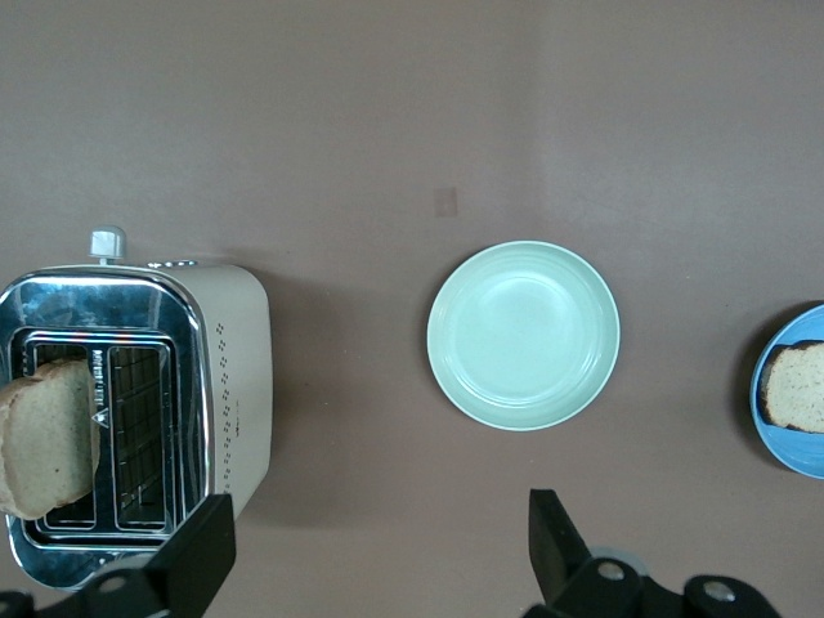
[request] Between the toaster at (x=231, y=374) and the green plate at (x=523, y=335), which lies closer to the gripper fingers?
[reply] toaster
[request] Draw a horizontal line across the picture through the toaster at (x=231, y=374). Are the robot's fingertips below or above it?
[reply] below
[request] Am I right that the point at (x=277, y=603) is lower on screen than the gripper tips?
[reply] yes
